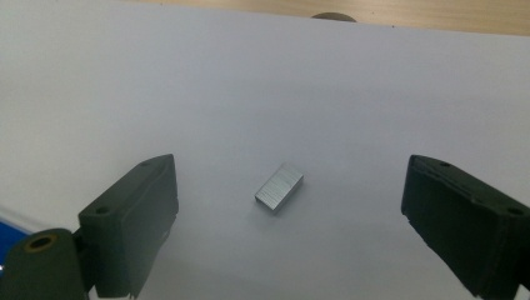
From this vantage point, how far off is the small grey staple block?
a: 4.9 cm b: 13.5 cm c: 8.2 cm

b

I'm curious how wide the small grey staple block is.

1.3 cm.

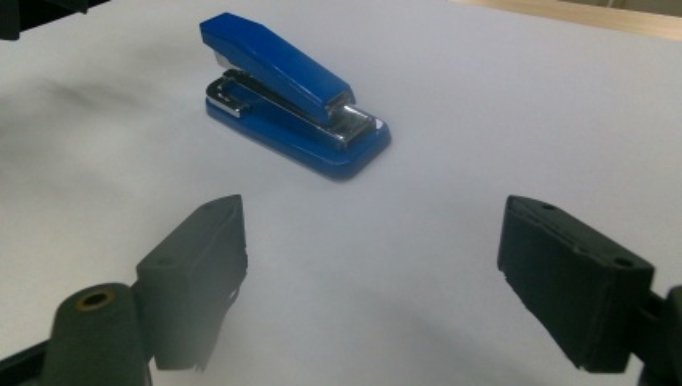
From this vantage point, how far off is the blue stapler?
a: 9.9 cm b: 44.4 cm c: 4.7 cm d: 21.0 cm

d

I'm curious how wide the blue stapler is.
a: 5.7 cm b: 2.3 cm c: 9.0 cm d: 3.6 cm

a

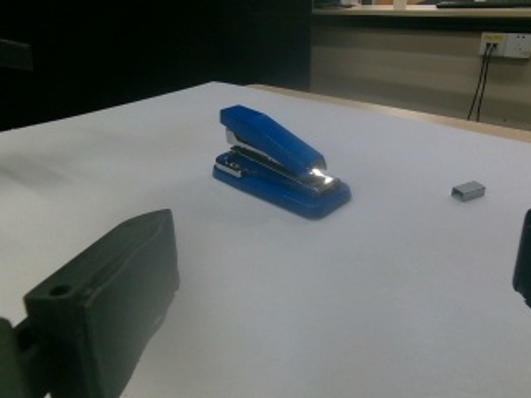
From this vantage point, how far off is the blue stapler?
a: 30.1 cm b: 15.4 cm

a

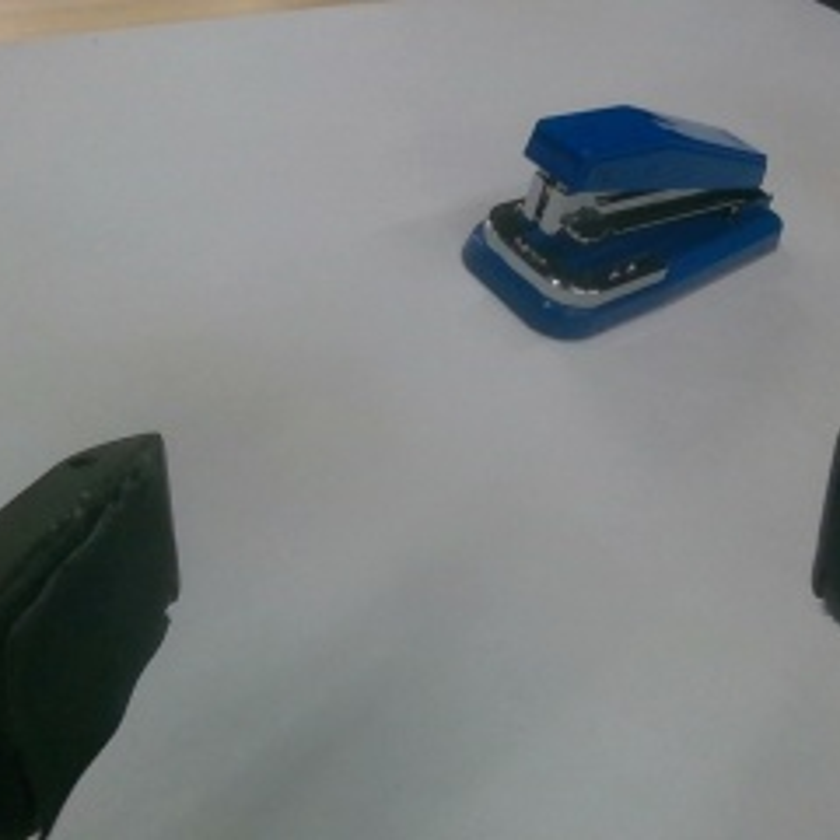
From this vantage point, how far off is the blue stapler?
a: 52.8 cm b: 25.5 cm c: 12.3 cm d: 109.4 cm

b

